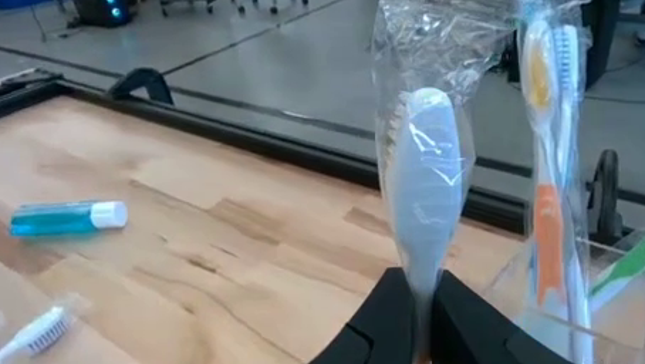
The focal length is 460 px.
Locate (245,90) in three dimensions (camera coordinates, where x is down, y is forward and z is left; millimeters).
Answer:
(-581, 3068, 482)

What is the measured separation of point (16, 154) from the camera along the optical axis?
0.582 m

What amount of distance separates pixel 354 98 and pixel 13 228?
7.987 feet

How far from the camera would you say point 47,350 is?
0.315 meters

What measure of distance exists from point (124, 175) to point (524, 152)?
188.7 centimetres

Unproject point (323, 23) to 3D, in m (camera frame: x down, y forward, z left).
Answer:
(-1.375, 4.133, -0.021)

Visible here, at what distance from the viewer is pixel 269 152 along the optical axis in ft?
1.613

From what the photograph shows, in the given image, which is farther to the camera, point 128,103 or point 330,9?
point 330,9

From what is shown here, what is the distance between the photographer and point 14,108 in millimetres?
699

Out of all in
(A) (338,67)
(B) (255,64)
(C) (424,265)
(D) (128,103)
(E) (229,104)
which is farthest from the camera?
(B) (255,64)

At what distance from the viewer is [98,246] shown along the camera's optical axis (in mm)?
405

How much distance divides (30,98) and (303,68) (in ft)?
8.721

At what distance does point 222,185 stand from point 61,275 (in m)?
0.150

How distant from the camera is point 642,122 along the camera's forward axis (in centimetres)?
206.6

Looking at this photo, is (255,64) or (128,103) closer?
(128,103)

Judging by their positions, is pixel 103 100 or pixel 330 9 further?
pixel 330 9

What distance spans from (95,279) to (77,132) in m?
0.306

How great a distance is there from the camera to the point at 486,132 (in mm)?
2217

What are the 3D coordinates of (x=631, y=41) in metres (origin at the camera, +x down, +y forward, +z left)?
(-0.945, 2.922, -2.072)

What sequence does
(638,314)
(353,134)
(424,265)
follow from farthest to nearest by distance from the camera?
(353,134) > (638,314) > (424,265)

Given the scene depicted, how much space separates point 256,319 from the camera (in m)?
0.311

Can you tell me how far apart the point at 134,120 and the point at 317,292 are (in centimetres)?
40.9

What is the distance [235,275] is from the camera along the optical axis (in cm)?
35.1
